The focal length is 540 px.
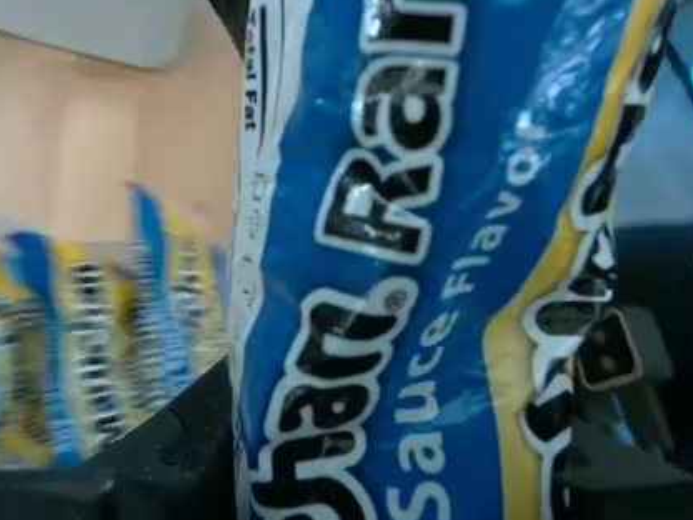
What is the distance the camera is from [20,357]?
7.54 inches

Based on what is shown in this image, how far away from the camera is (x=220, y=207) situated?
0.356m

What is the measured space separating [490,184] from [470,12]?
1.7 cm

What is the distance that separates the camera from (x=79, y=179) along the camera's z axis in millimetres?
332

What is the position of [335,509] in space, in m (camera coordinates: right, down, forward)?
(-0.001, 0.028, 0.061)

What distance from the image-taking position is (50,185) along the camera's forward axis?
0.324 meters

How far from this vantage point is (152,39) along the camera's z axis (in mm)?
368

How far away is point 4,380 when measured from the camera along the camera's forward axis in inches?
7.29

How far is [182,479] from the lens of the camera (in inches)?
2.12

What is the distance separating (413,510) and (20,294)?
0.645 ft

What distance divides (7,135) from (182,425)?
1.134 ft

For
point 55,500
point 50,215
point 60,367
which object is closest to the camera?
point 55,500

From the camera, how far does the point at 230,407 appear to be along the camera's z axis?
7.3cm

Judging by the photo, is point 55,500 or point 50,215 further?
point 50,215

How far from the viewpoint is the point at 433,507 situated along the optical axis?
0.061m

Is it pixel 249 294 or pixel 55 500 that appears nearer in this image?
pixel 55 500

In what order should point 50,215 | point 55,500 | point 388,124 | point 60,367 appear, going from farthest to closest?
point 50,215, point 60,367, point 388,124, point 55,500

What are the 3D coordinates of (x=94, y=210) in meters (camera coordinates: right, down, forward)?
(-0.160, -0.031, 0.326)

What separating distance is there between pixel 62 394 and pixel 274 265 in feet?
0.577

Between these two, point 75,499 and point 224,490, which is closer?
point 75,499

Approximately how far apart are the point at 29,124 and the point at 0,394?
0.739ft

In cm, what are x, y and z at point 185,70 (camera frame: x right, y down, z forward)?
(-12.3, -14.4, 40.2)
